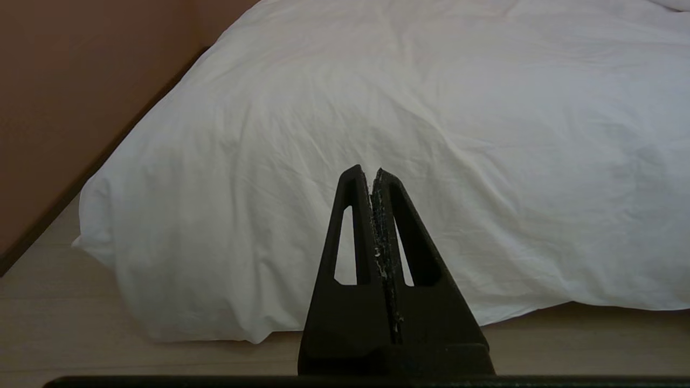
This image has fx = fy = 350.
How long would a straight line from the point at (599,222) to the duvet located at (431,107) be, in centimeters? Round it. Best guess: 32 cm.
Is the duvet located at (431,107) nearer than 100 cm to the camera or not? Yes.
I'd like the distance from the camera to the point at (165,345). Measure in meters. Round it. Depth: 0.80 m.
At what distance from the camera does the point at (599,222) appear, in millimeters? Its depth is about 536 mm.
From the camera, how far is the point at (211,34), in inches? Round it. Estimated at 99 in.
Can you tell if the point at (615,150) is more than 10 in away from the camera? Yes.
